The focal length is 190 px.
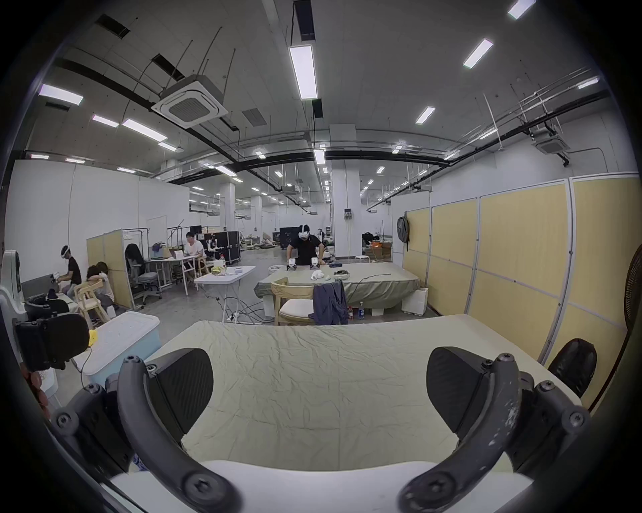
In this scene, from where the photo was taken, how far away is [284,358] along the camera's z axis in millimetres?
836

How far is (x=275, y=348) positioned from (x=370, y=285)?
1.451m

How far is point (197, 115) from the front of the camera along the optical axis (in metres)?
2.208

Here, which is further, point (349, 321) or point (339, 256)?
point (339, 256)

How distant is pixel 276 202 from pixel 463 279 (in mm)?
8370

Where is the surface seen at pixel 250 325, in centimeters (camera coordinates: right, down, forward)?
(-47.5, 46.4, 116.8)

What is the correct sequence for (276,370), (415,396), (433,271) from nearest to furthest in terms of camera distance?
(415,396) → (276,370) → (433,271)

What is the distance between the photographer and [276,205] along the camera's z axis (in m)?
8.635

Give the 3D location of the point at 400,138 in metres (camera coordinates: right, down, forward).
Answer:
(3.354, -5.063, 6.598)

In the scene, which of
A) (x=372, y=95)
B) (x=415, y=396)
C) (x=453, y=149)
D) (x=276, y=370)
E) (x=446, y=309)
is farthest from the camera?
(x=453, y=149)

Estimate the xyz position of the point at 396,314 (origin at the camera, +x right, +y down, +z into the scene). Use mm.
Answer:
(967, 743, 2260)

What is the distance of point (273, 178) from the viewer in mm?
8532

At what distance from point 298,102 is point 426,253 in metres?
5.654

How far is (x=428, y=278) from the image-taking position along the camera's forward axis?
235.7 cm

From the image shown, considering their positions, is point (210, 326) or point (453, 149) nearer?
point (210, 326)

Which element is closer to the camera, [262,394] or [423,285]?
[262,394]

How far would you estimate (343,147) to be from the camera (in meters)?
6.075

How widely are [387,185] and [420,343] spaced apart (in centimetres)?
886.4

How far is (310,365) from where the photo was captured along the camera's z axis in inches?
30.89

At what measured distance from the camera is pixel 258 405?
52.7 centimetres

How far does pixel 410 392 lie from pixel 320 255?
112.75 inches

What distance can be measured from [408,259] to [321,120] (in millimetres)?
6086

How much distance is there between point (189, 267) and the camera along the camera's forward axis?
345.4 cm
